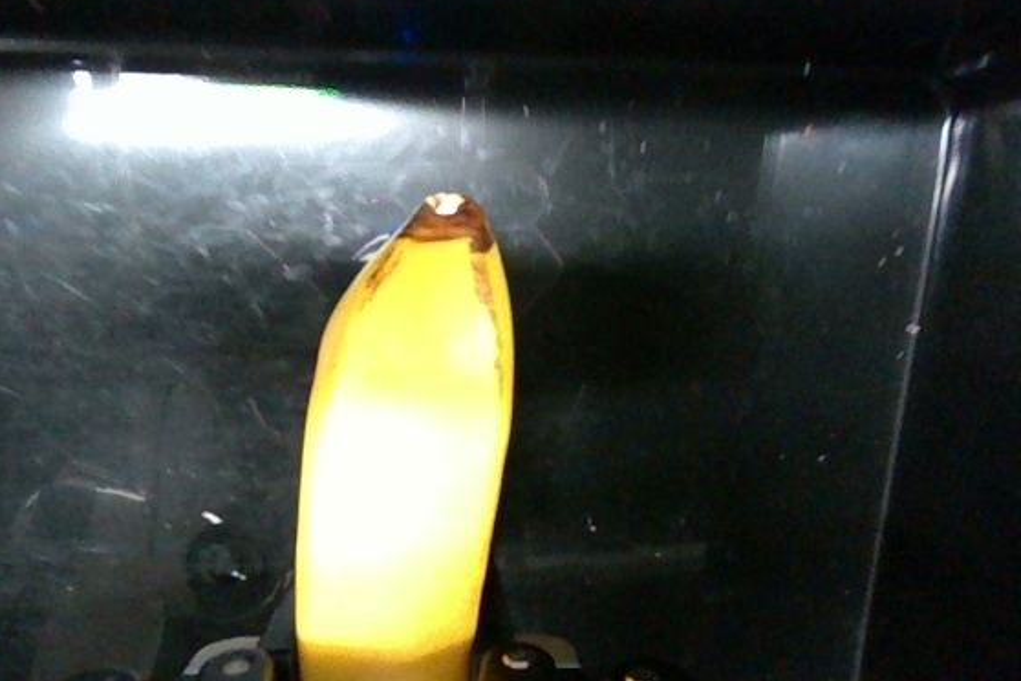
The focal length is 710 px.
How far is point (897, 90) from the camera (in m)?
0.142
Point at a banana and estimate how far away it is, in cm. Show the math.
Pixel: (408, 418)
Edge pixels: (303, 472), (496, 496)
Apparent span = sqrt((496 - 303)^2 + (496 - 472)^2) = 194 px
Physical span ≈ 3.1 cm
Depth = focal length * physical span / apparent span = 710 * 3.1 / 194 = 11.3 cm
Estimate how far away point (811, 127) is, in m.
0.143
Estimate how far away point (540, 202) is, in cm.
14.5
